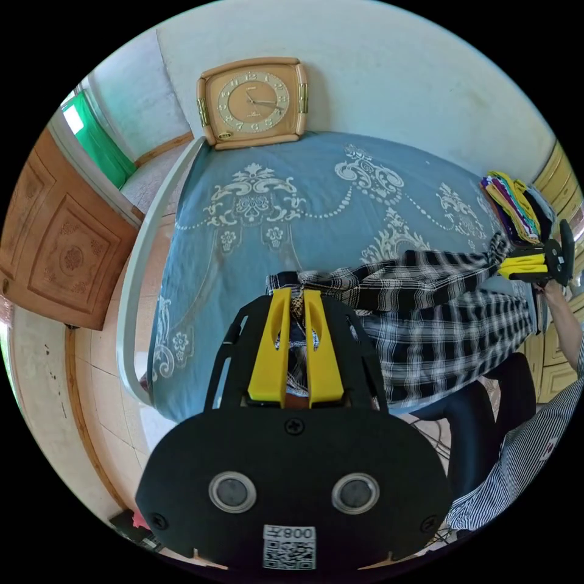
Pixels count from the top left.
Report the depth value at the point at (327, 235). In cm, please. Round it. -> about 35 centimetres
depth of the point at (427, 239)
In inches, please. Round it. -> about 14 inches
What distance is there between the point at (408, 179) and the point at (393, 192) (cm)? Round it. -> about 13 centimetres
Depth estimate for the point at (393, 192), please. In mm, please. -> about 402 millimetres
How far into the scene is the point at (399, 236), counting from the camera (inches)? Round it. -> about 14 inches
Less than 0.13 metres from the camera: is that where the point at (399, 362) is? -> no
